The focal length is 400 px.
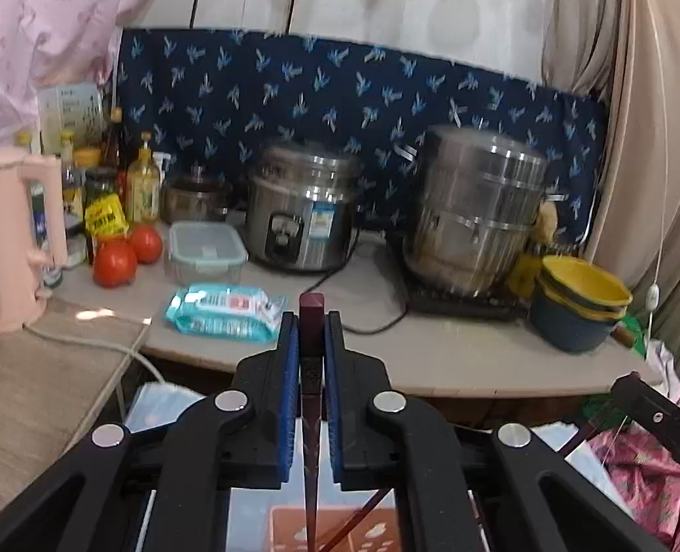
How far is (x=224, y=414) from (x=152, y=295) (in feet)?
2.226

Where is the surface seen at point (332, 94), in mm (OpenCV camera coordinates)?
(-16, -464, 961)

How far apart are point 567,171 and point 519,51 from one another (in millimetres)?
410

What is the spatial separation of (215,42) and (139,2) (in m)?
0.297

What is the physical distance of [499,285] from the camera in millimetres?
848

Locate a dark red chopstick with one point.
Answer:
(311,448)

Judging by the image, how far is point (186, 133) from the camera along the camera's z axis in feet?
3.348

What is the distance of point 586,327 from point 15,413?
3.141ft

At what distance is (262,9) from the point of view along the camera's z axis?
37.07 inches

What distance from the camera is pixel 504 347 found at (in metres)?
0.756

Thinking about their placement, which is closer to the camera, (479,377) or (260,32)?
(479,377)

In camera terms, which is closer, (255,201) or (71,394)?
(71,394)

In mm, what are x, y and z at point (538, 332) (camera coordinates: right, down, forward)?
(450, 140, 831)

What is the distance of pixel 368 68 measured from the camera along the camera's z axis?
93.1 centimetres

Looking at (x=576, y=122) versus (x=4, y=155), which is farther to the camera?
(x=576, y=122)

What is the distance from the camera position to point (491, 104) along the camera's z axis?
98.5 cm

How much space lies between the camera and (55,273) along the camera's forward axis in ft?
1.958

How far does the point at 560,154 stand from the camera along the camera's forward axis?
1005mm
